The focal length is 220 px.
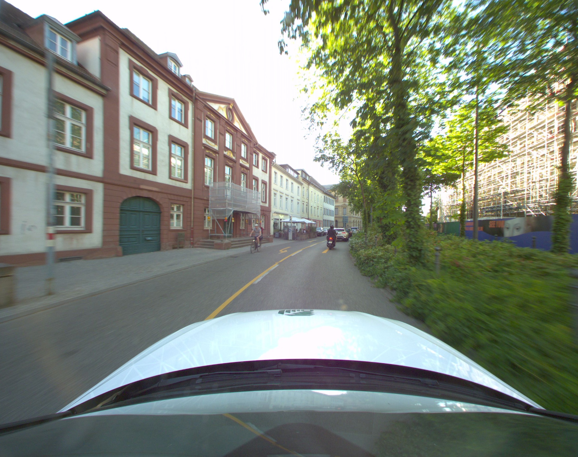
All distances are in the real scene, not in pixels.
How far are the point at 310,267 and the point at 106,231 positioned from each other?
10073mm

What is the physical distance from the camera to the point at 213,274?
24.6ft

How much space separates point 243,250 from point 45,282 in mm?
9535

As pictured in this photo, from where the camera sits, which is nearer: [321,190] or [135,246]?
[135,246]

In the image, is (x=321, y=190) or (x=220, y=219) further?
(x=321, y=190)

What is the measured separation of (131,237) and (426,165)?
13.9m

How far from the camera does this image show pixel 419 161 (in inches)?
193

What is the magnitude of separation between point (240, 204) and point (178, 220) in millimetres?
4866

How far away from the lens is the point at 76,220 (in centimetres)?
972

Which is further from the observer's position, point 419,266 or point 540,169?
point 540,169

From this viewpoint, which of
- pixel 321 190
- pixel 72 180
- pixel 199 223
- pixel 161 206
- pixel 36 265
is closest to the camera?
pixel 36 265

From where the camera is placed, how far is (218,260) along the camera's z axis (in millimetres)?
10639

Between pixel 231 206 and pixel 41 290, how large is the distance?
14899 millimetres

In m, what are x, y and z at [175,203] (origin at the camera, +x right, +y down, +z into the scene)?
(-7.81, -1.53, 14.36)

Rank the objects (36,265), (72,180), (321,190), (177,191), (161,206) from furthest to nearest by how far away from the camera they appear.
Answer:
(321,190), (177,191), (161,206), (72,180), (36,265)

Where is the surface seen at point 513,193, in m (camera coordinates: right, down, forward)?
(27.89, -4.24, 27.32)

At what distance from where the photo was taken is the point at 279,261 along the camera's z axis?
32.3ft

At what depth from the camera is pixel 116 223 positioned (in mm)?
10884

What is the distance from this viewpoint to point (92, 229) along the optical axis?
993 centimetres

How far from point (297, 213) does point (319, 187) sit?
2489 centimetres

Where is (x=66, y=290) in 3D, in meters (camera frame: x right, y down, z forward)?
(-5.73, 1.57, 5.48)

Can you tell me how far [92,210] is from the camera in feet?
32.5

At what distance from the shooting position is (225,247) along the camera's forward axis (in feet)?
49.2
